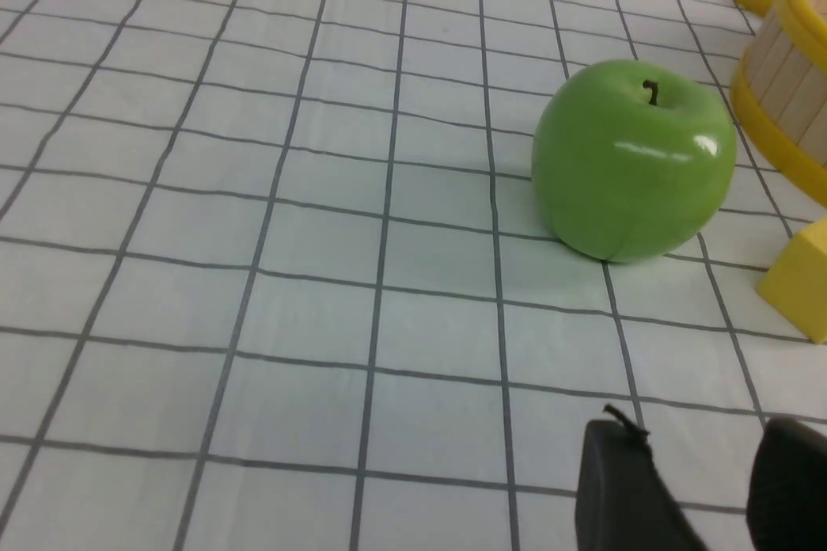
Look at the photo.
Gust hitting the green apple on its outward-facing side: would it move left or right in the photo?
Left.
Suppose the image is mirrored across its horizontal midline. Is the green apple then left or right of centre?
Right.
